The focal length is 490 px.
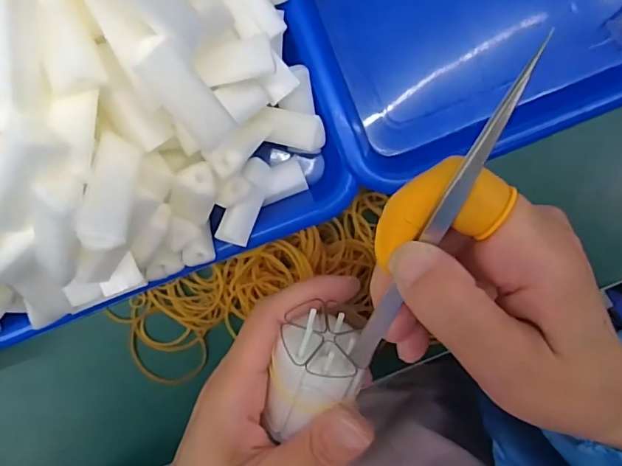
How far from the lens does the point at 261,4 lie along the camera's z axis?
227 millimetres

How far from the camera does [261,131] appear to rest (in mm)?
256

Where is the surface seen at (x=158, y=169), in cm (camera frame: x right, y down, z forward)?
(-6.9, -2.8, 22.2)

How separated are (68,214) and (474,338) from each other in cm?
14.2

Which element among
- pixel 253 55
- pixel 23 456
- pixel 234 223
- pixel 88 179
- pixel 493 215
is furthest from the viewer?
pixel 23 456

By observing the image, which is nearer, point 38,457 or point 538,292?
point 538,292

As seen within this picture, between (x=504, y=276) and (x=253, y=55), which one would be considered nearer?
(x=504, y=276)

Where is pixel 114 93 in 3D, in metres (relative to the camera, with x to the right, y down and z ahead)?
(-0.079, -0.056, 0.198)

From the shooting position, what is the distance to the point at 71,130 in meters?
0.18

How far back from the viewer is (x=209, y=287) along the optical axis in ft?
0.98

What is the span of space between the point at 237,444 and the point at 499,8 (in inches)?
11.22

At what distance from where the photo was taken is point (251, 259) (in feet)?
0.95

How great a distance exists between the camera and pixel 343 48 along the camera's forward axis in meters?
0.28

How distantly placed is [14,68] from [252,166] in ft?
0.40

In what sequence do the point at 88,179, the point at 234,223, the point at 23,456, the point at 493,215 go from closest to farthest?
the point at 493,215, the point at 88,179, the point at 234,223, the point at 23,456

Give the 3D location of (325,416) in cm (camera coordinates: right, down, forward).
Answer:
(0.6, 7.4, 20.0)

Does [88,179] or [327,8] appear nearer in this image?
[88,179]

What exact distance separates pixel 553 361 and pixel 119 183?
0.17 metres

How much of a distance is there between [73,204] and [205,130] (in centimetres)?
5.8

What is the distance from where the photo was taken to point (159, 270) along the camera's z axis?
10.16 inches

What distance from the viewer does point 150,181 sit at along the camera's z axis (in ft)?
0.72

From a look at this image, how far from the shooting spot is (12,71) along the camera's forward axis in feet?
0.54

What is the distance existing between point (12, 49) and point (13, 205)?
2.06 inches
